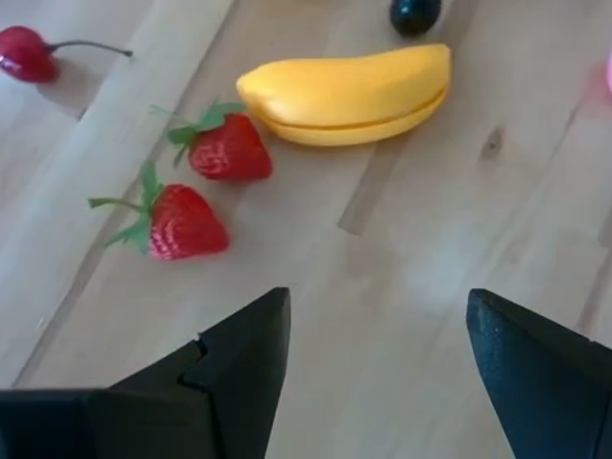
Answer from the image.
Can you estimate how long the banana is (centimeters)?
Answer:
8.6 cm.
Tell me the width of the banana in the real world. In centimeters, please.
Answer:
3.5 cm.
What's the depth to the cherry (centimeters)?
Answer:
18.0 cm.
